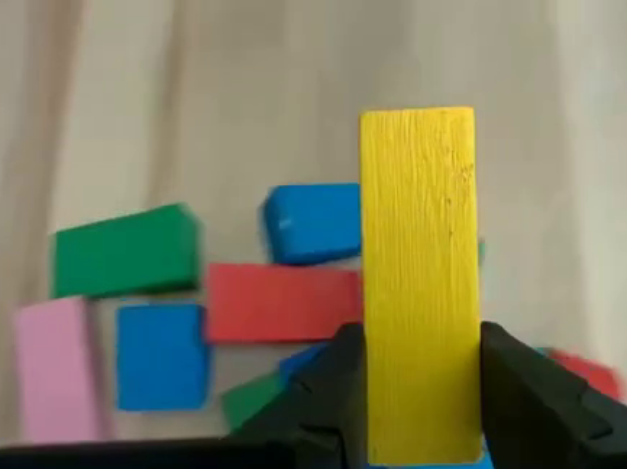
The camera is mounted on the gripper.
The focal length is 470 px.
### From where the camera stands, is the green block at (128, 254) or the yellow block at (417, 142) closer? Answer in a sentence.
Pretty sure it's the yellow block.

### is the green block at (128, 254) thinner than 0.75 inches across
no

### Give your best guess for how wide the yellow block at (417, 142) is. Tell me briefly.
1 inch

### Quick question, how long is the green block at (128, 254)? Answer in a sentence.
It comes to about 2 inches.

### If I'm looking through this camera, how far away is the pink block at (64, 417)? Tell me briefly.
Depth: 7 inches.

